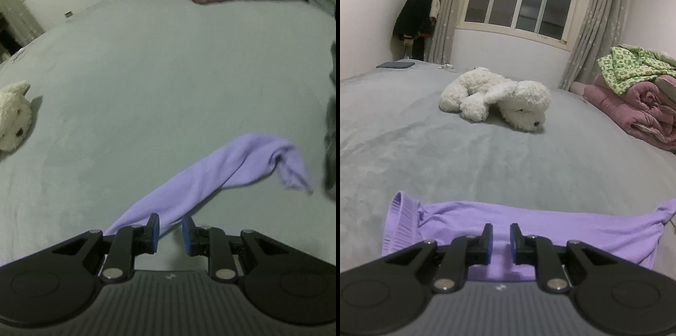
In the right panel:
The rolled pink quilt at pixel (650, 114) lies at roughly 75.2 centimeters from the camera.
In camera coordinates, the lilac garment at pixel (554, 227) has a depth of 21.4 centimeters.
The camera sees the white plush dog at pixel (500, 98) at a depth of 41.3 centimeters.
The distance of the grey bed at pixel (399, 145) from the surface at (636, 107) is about 98.6 centimeters.
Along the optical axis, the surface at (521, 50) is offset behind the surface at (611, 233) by 181.5 centimeters.
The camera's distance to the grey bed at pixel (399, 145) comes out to 28.3 centimeters.
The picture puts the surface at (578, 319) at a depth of 4.1 centimeters.
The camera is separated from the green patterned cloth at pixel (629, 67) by 82.6 centimeters.
